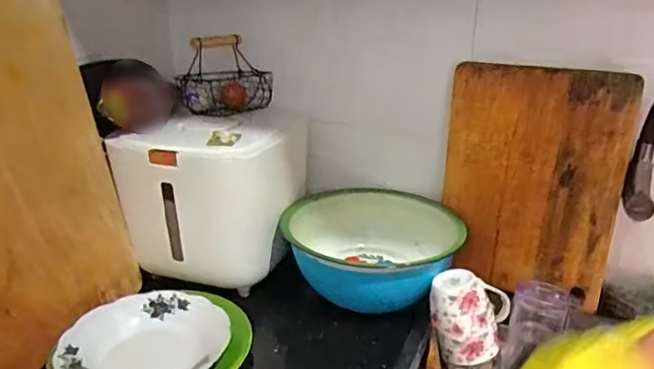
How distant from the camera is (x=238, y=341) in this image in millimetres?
697

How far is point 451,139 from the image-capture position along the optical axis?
33.25 inches

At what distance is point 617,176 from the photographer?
2.428ft

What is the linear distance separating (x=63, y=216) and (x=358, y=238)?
17.31 inches

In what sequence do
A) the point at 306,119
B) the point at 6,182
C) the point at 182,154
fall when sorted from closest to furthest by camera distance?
1. the point at 6,182
2. the point at 182,154
3. the point at 306,119

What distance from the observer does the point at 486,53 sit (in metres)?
0.829

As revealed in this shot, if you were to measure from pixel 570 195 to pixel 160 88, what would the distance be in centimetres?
66.7

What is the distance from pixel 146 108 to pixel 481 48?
21.37 inches

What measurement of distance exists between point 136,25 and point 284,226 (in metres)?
0.499

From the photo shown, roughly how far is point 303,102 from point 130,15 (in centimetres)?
36.3

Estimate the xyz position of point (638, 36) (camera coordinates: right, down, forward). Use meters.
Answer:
(0.427, -0.203, 0.755)

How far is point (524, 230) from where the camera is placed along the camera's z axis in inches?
32.81

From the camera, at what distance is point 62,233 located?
0.733 m

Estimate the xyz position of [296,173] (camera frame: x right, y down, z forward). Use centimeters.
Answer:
(-5.3, -1.8, 94.2)

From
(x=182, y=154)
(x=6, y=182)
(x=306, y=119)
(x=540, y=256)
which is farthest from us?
(x=306, y=119)

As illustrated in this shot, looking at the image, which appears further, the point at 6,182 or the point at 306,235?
the point at 306,235

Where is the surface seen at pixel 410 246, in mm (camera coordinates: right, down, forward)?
(137, 102, 897)

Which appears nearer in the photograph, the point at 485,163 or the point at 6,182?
the point at 6,182

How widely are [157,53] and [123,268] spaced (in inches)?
18.00

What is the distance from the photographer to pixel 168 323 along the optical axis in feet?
2.484

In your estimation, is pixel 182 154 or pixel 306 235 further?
pixel 306 235

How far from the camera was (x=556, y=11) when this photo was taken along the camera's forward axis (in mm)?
785

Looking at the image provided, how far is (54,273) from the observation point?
0.724m
